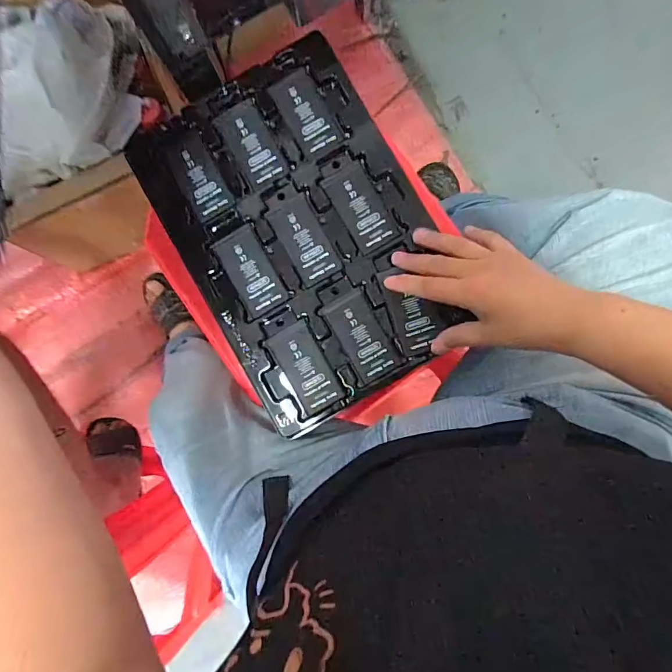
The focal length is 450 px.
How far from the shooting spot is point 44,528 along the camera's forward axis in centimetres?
22.8

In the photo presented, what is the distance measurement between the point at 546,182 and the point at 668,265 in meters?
0.652

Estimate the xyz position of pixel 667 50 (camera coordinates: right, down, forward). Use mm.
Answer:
(705, -606, 951)

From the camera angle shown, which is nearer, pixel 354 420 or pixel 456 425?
pixel 456 425

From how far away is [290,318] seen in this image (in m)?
0.431

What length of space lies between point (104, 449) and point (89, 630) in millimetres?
693

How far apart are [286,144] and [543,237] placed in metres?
0.307

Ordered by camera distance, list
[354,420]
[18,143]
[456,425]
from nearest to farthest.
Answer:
[456,425], [354,420], [18,143]

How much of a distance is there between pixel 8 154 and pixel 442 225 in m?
0.628

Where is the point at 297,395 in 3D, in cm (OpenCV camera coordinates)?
(-3.7, 5.7, 42.7)

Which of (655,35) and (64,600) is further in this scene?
(655,35)

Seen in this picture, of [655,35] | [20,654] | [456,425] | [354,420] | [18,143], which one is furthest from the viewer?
[655,35]

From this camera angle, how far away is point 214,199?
0.436 meters

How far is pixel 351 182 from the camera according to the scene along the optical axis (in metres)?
0.432

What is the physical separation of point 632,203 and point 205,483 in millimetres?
539

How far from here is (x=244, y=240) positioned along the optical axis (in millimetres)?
434

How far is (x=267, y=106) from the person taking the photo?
17.05 inches

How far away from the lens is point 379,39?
94.4 cm

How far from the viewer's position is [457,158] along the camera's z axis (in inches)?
37.87

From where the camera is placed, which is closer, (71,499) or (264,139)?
(71,499)

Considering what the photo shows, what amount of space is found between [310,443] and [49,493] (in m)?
0.237

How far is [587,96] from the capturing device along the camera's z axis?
0.985 metres

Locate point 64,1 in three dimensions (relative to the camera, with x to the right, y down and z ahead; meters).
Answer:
(-0.374, -0.461, 0.616)
